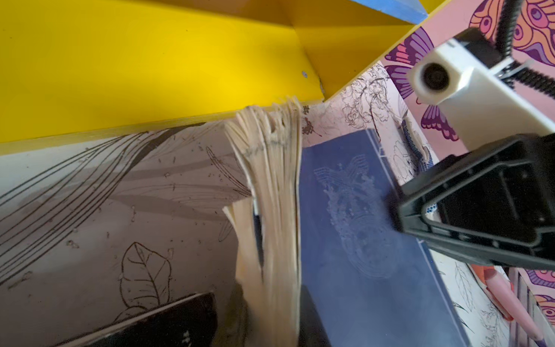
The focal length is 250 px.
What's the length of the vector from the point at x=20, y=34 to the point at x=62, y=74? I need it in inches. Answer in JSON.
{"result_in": 1.2}
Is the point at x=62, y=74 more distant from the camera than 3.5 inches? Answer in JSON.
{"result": true}
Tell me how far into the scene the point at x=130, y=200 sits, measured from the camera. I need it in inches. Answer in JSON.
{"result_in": 6.3}
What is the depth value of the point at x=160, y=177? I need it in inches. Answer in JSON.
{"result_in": 7.0}
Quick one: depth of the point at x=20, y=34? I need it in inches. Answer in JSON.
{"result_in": 5.6}
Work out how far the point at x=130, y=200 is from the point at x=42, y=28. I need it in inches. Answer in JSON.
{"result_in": 4.7}
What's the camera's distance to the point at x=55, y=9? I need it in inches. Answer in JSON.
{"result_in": 6.3}
